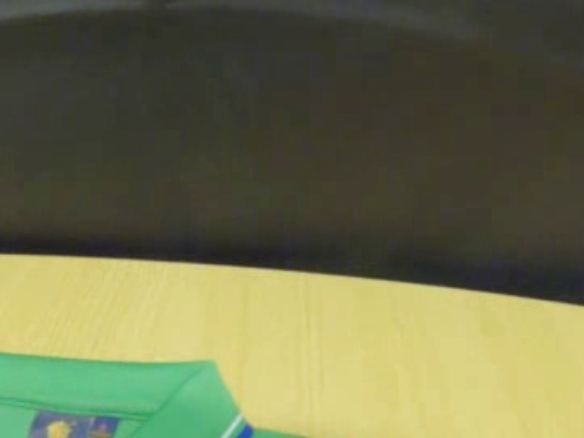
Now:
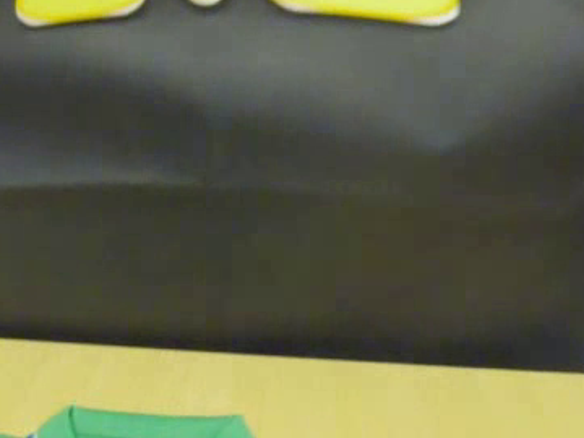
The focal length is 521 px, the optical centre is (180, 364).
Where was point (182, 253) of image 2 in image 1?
[125, 116]
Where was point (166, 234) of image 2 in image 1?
[100, 87]
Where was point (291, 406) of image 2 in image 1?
[291, 347]
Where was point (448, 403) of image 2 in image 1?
[517, 349]
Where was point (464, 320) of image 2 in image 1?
[533, 233]
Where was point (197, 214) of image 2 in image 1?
[146, 56]
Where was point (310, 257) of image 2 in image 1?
[322, 122]
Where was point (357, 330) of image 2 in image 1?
[386, 237]
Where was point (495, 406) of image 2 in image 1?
[575, 357]
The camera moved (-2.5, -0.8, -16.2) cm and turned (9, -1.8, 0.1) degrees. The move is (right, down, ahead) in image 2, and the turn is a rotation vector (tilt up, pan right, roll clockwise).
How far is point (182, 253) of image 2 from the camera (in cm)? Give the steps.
In image 1: (125, 116)
Lens distortion: too large to triangulate
Estimated depth ≈ 46.1 cm
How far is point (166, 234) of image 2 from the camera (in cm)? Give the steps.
In image 1: (100, 87)
Lens distortion: too large to triangulate
Estimated depth ≈ 44.9 cm
